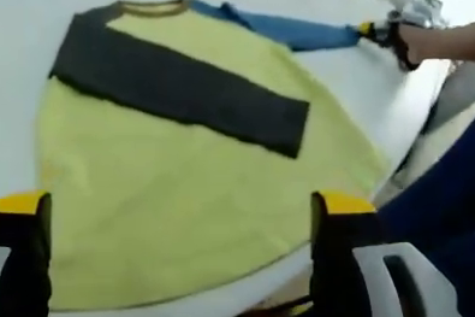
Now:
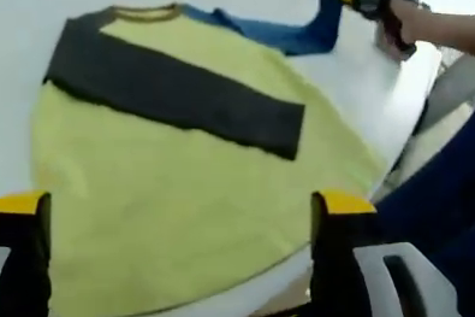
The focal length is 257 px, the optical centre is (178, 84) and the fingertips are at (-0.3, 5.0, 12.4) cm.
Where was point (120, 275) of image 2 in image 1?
[117, 269]
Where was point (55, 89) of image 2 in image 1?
[60, 84]
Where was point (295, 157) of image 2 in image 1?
[297, 155]
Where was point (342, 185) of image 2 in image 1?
[343, 185]
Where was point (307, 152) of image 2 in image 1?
[310, 150]
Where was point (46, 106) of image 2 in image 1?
[51, 102]
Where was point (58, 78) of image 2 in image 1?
[64, 74]
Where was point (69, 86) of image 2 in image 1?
[74, 81]
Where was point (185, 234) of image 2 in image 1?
[182, 231]
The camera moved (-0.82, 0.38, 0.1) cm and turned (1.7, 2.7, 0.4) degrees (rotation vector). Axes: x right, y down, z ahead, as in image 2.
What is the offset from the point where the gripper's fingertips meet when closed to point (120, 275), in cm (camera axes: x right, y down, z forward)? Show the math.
Match in image 1: (117, 269)
Lens distortion: significant, but it mostly cancels in the depth
Without the rotation = (117, 269) rotated by (-1.7, -2.7, -0.4) degrees = (104, 284)
Parallax in x = 104 − 120 = -16 px
Pixels from centre = 104 − 178 = -74 px
Depth = (focal length × move right − pixels from centre × move ahead) / parallax = (257 × (-0.82) − (-74) × 0.1) / (-16) = (-210.74 − (-7.4)) / (-16) = -203.34 / (-16) = 12.7 cm
Right of the camera ≈ -3.7 cm
Down from the camera ≈ 12.0 cm
From the fingertips = (right, down, depth) − fingertips = (-3.7, 12.0, 12.7) − (-0.3, 5.0, 12.4) = (-3.4, 7.0, 0.3) cm
Between the fingers? no
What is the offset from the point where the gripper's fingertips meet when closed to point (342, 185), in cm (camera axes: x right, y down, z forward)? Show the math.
Match in image 1: (343, 185)
Lens distortion: too large to triangulate
Depth by eye ≈ 21.3 cm
Right of the camera ≈ 17.0 cm
Down from the camera ≈ 10.4 cm
From the fingertips = (right, down, depth) − fingertips = (17.0, 10.4, 21.3) − (-0.3, 5.0, 12.4) = (17.3, 5.4, 8.9) cm
Between the fingers? no
